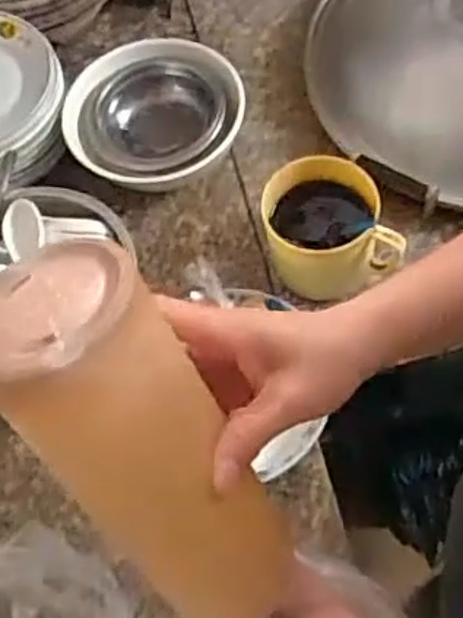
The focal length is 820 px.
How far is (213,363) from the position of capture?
396mm

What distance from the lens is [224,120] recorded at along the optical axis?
0.765m

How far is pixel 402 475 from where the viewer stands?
112.8 cm

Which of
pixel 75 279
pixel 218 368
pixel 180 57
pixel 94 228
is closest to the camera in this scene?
pixel 75 279

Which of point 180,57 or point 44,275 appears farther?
point 180,57

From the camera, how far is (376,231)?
2.203ft

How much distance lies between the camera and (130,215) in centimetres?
81.0

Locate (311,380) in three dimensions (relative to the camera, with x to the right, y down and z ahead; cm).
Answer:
(3.8, 3.4, 38.8)

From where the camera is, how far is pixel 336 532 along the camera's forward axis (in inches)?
25.79

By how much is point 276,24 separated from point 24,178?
34.1cm

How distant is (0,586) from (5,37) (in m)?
0.508

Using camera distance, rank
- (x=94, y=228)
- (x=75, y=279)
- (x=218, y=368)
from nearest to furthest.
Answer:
(x=75, y=279), (x=218, y=368), (x=94, y=228)

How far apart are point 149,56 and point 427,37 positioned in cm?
27.3

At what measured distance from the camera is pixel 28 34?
0.810 meters

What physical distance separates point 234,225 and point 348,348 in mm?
413

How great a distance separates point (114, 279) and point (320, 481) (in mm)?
414

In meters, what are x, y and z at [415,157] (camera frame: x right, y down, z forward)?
(0.173, -0.143, 0.754)

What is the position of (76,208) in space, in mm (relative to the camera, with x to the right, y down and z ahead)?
(-140, -93, 759)

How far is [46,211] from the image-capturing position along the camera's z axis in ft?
2.503

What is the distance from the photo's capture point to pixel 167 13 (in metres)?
0.943

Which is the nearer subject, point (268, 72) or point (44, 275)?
point (44, 275)

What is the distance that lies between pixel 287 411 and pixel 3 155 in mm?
481
